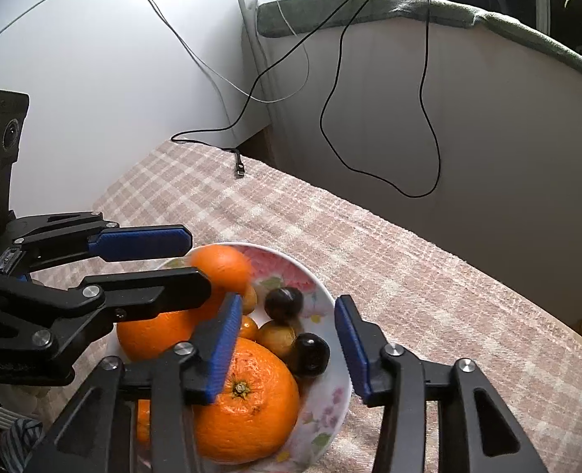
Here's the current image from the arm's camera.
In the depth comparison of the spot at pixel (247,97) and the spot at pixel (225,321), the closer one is the spot at pixel (225,321).
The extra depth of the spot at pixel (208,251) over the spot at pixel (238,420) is 3.7 cm.
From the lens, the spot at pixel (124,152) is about 38.4 cm away.
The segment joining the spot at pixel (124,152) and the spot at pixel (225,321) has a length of 44.8 cm.
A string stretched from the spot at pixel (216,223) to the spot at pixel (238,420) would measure 19.8 cm.
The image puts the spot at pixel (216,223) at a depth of 25.5 cm.
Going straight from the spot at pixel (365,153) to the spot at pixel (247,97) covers 30.2 cm.
